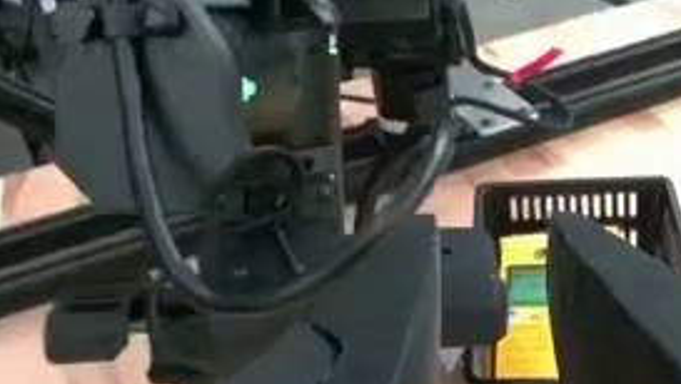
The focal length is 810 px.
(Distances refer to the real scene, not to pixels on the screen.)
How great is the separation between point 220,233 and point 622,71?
17.59 inches

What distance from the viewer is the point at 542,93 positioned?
62.1 centimetres

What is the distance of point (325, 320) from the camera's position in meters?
0.078

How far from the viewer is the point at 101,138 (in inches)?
9.97

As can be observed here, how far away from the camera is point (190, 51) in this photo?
244 mm

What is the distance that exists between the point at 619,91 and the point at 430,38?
0.601ft

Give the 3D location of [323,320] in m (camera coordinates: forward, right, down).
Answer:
(0.079, -0.001, 0.012)

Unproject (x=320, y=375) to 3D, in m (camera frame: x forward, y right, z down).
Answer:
(0.068, -0.001, 0.015)

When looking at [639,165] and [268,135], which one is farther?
[639,165]

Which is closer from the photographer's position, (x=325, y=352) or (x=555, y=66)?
(x=325, y=352)

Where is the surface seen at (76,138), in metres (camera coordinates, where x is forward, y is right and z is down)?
(0.256, -0.079, -0.017)

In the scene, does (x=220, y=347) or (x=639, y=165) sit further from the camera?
(x=639, y=165)

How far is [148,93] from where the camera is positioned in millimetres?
249

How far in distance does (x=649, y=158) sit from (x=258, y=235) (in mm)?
352

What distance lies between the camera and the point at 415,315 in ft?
0.258

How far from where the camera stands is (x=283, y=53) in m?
0.281

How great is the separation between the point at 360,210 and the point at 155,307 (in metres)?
0.233

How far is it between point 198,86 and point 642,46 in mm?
527

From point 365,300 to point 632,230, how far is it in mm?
425

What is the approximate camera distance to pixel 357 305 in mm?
81

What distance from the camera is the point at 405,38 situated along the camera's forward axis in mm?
530

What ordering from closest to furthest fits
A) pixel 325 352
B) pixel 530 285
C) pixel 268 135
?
pixel 325 352, pixel 268 135, pixel 530 285

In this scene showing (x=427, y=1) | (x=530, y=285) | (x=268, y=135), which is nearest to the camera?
(x=268, y=135)
